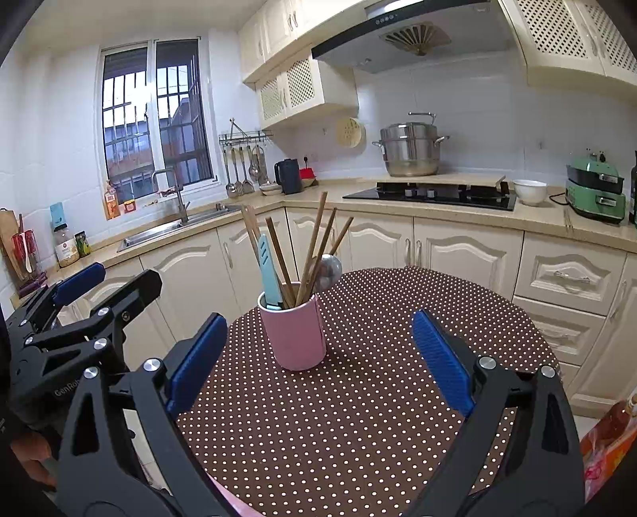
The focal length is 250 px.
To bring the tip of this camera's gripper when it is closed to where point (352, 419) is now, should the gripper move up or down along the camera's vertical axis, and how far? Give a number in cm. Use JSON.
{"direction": "down", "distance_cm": 15.3}

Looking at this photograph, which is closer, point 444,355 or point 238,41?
point 444,355

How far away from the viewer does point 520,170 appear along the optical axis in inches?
31.76

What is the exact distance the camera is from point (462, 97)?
0.887 m

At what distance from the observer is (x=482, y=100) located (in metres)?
0.815

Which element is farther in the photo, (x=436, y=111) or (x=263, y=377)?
(x=436, y=111)

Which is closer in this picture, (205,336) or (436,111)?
(205,336)

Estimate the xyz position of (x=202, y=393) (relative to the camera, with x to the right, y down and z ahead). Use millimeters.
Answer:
(-162, 204, 263)

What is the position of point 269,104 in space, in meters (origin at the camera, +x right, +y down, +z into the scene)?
(-0.373, -1.023, 1.549)

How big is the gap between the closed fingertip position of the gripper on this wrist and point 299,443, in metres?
0.183

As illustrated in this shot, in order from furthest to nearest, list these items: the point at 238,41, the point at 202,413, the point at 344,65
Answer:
1. the point at 238,41
2. the point at 344,65
3. the point at 202,413

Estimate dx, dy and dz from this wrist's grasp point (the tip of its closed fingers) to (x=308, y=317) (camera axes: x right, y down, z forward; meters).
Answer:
(-0.016, 0.047, 0.147)

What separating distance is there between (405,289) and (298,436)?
34.4 cm

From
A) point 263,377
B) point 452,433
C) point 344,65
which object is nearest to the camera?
point 452,433

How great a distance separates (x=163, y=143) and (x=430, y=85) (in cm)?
171.5

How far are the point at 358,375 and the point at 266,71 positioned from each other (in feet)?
6.072

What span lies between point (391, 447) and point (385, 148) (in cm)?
103.6

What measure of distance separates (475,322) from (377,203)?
64.2 cm

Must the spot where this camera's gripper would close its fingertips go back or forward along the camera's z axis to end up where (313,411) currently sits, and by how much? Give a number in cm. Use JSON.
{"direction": "forward", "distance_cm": 10.8}

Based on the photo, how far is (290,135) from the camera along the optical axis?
6.109 feet

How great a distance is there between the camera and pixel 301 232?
51.23 inches

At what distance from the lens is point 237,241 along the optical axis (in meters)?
1.192

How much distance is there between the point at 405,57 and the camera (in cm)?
93.2

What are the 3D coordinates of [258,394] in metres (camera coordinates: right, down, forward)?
(-0.079, 0.190, 0.265)

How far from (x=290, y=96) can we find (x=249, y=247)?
98.4 centimetres

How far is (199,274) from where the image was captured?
3.521 feet

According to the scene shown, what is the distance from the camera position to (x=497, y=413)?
4.2cm
